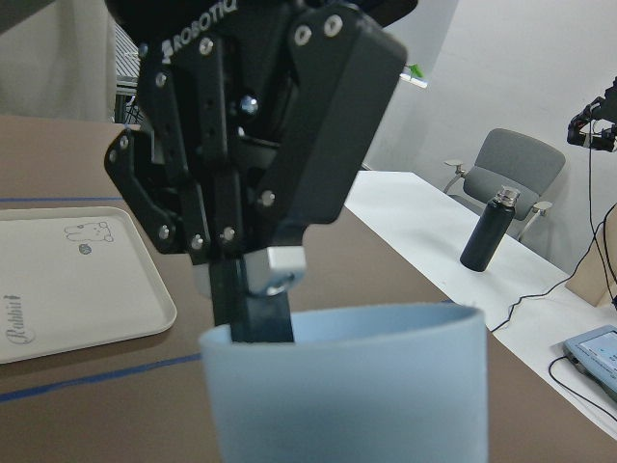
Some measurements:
Which one is more distant from the lens: pixel [100, 113] or pixel [224, 388]? Answer in a sentence.

It would be pixel [100, 113].

Work out whether pixel [505, 208] or pixel [536, 271] is the more distant one. Tell me briefly.

Pixel [536, 271], by depth.

What distance is pixel [220, 95] from the camera at? Answer in a sentence.

The camera is 0.144 m from pixel [220, 95].

Work out how far pixel [413, 353] is from the camera's viewpoint. Answer in a sentence.

The camera is 0.100 m from pixel [413, 353].

distance from camera to pixel [65, 355]? Tell me briefly.

0.490 m.

Straight-line distance, pixel [224, 388] to pixel [536, 271]? Tell me briefly.

Somewhere around 1.326 m.

What is the Euclidean distance between pixel [65, 355] and pixel [100, 113]? Tell me briefly.

Best guess: 1.356 m.

